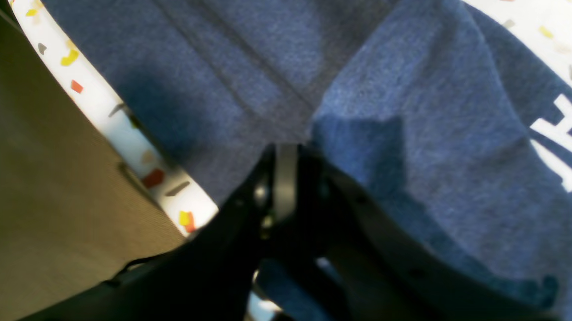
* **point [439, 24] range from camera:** 11.5 centimeters
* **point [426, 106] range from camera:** 11.7 centimeters
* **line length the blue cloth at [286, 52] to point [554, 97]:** 13.4 centimeters
